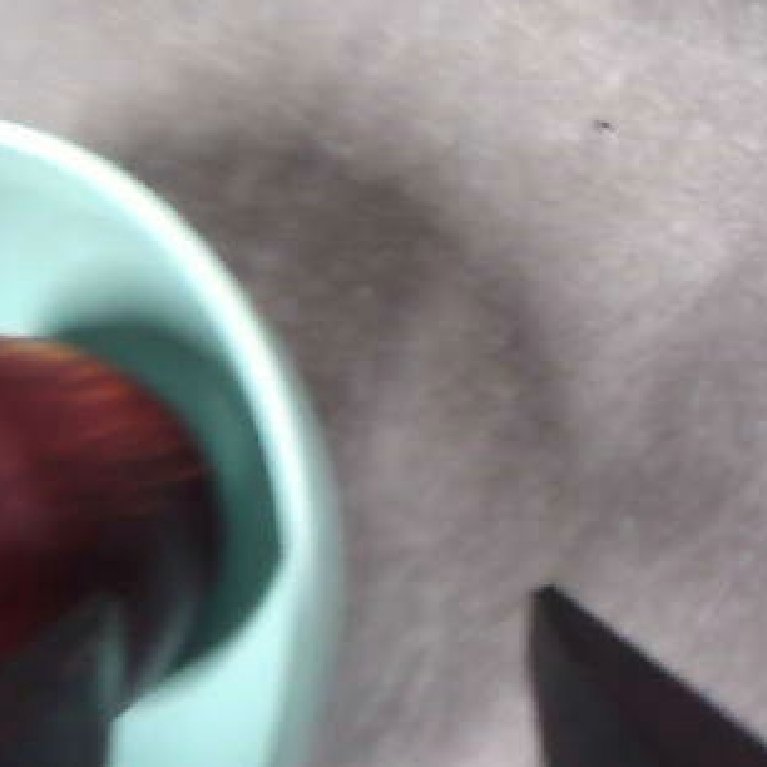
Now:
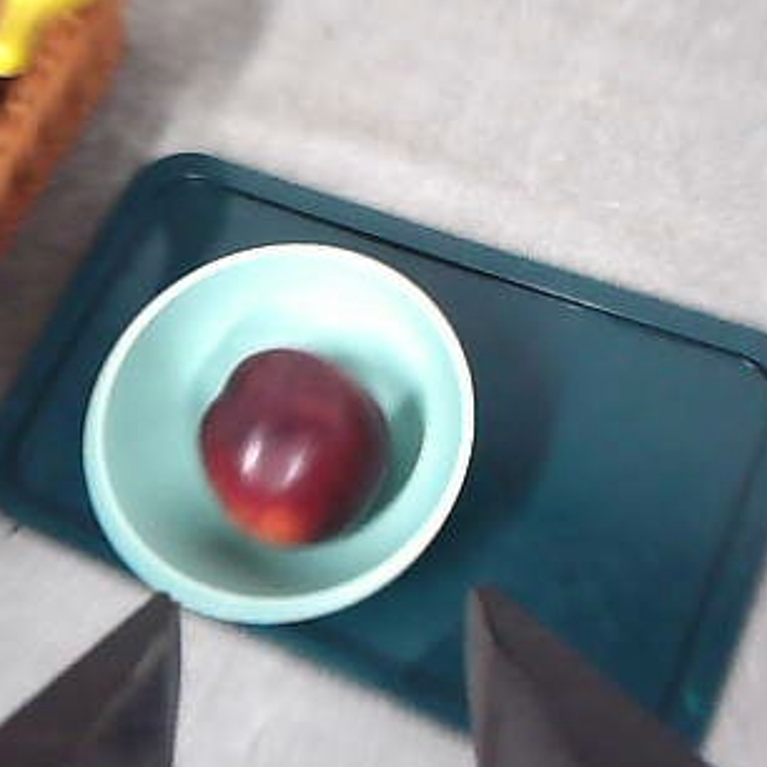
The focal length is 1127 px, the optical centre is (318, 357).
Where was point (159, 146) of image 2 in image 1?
out of view
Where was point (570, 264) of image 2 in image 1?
out of view
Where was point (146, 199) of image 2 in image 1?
out of view
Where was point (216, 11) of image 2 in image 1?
out of view
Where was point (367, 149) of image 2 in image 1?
out of view
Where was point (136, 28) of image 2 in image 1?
out of view
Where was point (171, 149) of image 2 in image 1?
out of view
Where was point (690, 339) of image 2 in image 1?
out of view
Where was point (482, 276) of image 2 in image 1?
out of view
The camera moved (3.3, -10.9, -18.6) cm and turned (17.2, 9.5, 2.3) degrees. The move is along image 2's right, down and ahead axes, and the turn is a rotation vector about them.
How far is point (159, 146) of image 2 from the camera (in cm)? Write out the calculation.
Same point in image 1: out of view, so can't triangulate
Depth ≈ 46.6 cm
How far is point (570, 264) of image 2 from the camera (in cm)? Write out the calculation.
Same point in image 1: out of view, so can't triangulate
Depth ≈ 41.1 cm
